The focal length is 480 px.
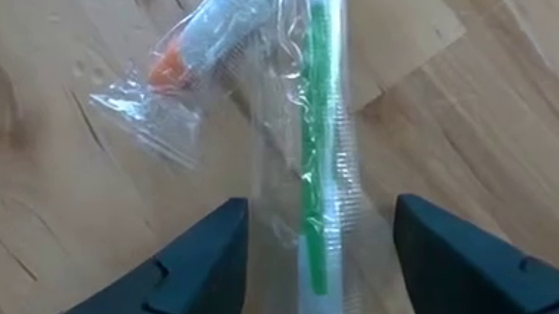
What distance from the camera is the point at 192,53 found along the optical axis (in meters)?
0.11

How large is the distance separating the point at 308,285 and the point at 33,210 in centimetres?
6.6

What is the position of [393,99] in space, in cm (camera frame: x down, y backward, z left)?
(-1.3, -10.8, -2.6)

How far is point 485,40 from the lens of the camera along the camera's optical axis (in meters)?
0.11

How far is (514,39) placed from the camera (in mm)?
107

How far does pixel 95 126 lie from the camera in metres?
0.11

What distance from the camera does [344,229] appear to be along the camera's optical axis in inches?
4.21

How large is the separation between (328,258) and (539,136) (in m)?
0.05

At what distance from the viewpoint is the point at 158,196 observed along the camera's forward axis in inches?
4.33

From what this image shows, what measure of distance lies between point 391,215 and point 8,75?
0.10 m

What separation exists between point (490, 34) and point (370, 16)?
0.03 meters

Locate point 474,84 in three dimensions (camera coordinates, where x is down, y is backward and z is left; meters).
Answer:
(-0.016, -0.107, -0.044)

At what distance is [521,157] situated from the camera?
105mm

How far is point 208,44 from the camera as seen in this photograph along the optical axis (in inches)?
4.29

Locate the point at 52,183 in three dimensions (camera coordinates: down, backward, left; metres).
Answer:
(0.006, -0.113, 0.053)

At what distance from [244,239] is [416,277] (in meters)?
0.04

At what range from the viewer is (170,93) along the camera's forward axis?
0.363ft

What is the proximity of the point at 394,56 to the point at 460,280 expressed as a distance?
0.176ft
